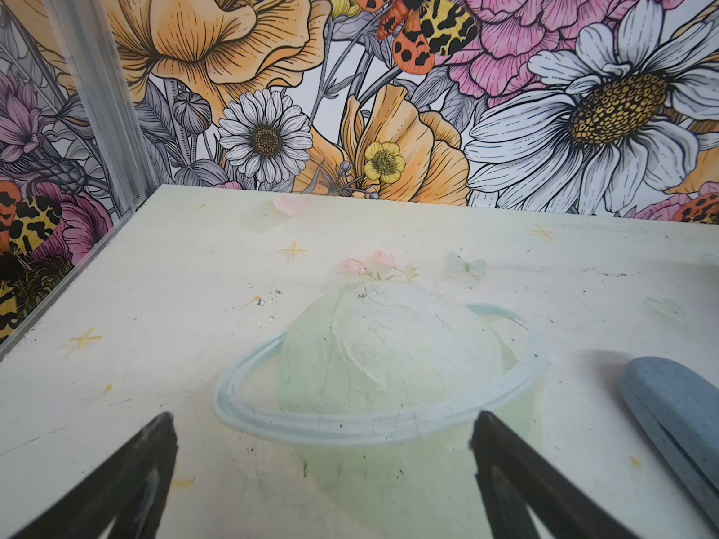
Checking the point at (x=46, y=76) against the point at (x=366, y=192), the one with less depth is the point at (x=46, y=76).
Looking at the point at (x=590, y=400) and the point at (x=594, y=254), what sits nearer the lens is the point at (x=590, y=400).
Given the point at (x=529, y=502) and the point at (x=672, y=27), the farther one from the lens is the point at (x=672, y=27).
